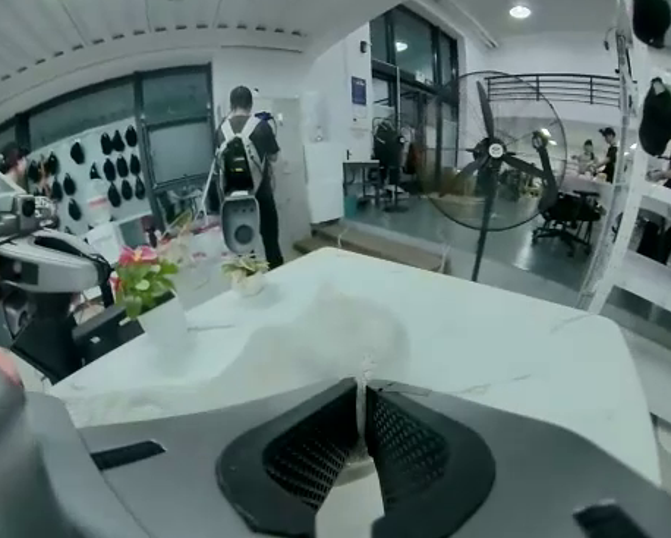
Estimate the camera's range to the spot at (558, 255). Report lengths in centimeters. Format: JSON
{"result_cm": 140.1}
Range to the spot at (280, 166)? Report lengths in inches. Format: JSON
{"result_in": 97.7}
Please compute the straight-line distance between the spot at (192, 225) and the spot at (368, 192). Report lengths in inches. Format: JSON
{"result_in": 106.9}
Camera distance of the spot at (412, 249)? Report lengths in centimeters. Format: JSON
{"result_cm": 201.8}
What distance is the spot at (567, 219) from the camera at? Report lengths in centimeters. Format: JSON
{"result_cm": 140.0}
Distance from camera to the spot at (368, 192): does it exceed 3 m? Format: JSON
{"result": true}
